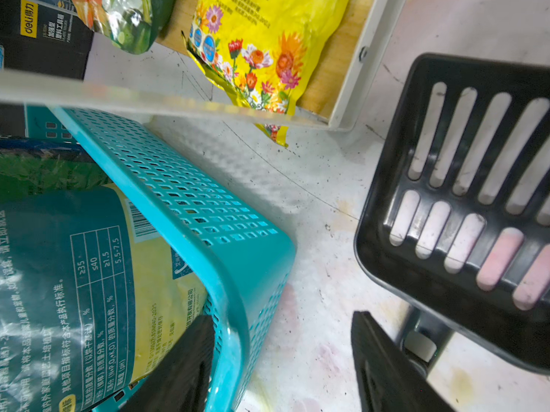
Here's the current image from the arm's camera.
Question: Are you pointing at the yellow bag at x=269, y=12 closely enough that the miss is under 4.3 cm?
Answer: no

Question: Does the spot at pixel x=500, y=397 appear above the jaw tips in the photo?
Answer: no

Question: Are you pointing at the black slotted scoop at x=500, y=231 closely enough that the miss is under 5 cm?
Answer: no

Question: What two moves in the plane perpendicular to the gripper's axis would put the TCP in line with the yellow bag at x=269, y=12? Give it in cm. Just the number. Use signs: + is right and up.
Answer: [-0.7, 10.5]

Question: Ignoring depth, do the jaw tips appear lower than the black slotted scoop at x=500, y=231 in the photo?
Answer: yes

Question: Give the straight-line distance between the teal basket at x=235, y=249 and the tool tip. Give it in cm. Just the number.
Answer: 5.8

